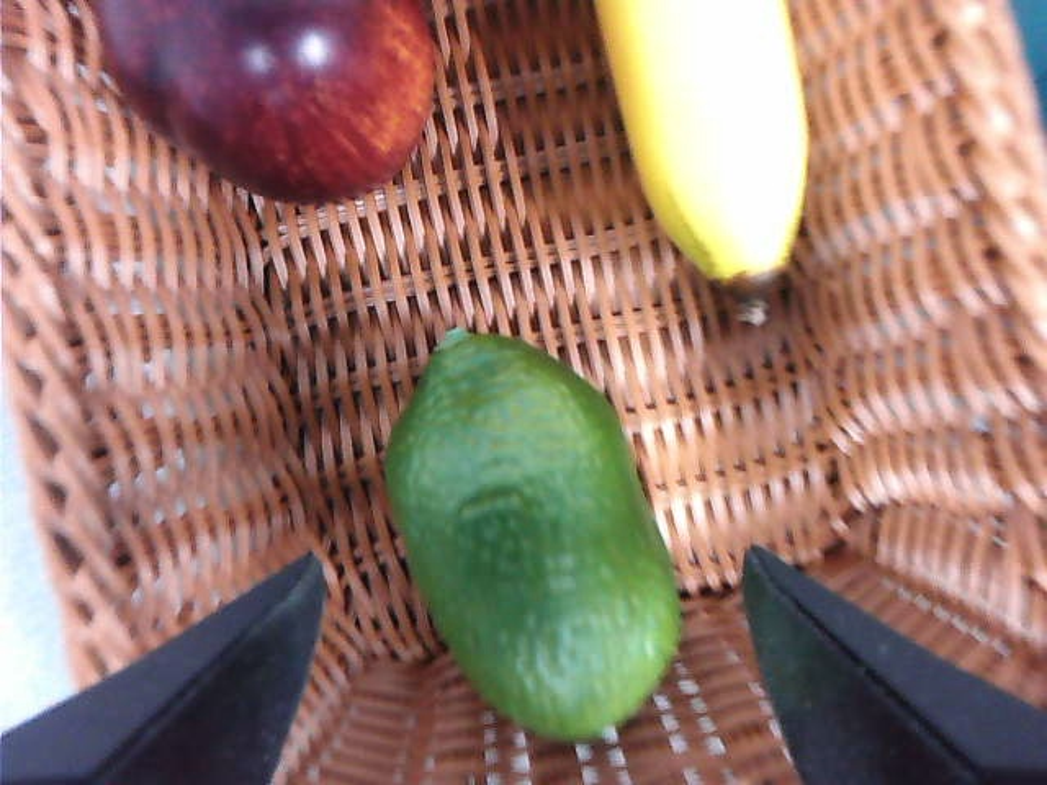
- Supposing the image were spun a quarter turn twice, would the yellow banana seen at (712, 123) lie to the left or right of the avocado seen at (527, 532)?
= left
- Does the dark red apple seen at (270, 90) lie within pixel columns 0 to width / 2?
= yes
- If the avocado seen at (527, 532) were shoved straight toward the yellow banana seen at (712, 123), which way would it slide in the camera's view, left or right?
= right
